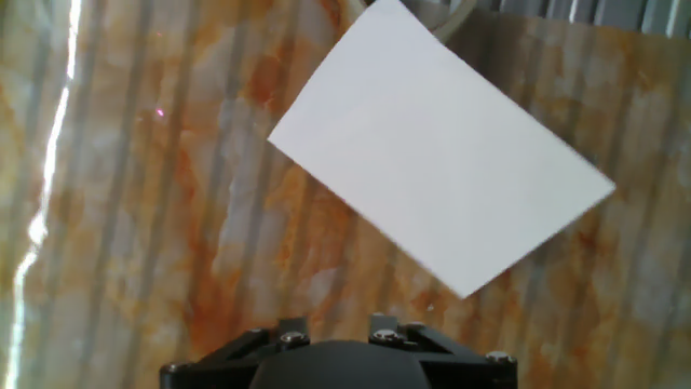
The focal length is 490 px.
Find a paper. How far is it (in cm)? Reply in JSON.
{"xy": [402, 130], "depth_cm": 35.8}
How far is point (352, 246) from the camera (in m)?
0.407
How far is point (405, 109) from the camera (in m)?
0.344
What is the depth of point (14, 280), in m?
0.415
